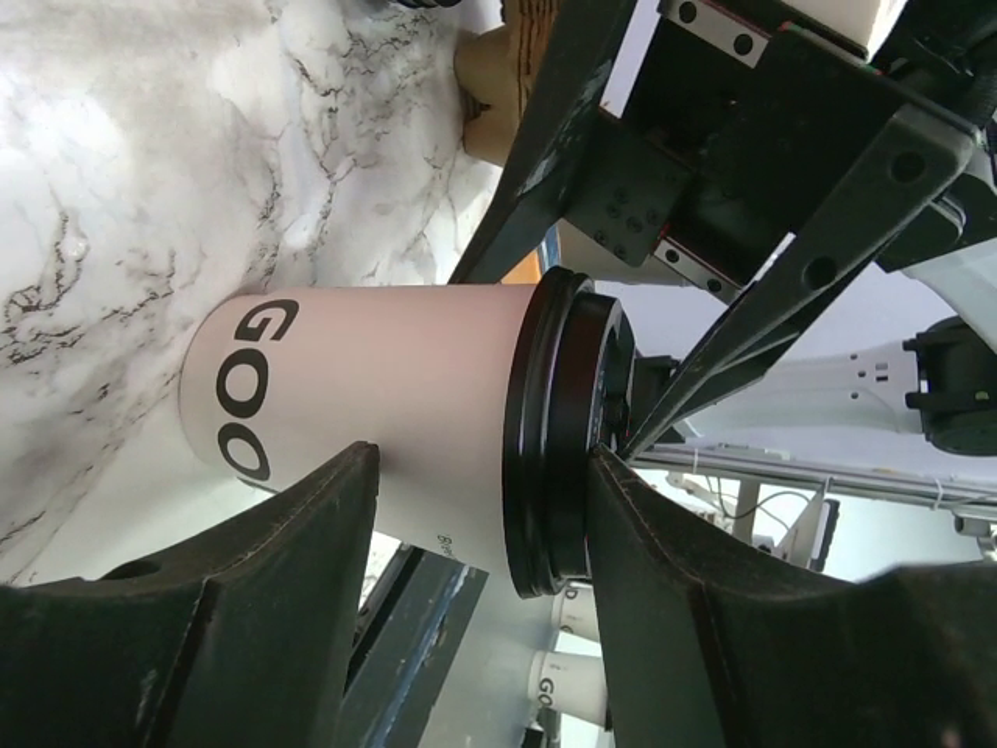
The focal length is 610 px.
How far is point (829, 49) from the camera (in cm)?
16.4
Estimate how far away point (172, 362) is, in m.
0.17
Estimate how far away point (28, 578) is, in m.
0.14
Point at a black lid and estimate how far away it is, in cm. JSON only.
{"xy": [572, 362], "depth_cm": 14.0}
